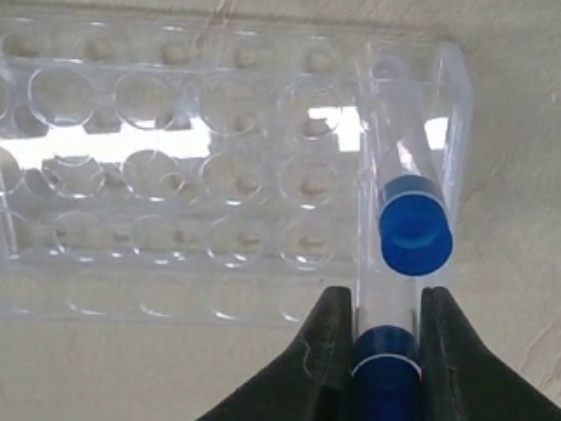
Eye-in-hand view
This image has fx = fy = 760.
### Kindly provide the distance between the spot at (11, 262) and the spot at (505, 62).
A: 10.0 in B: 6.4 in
B

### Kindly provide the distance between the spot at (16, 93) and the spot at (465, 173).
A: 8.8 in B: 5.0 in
B

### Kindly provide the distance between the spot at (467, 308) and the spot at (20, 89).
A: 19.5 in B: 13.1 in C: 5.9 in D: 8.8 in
C

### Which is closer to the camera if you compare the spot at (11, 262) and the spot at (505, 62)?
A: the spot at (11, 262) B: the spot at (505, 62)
B

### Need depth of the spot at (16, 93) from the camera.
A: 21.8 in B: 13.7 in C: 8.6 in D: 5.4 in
C

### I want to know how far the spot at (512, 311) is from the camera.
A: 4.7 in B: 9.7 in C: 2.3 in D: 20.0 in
B

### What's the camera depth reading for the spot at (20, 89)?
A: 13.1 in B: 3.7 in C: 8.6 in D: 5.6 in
C

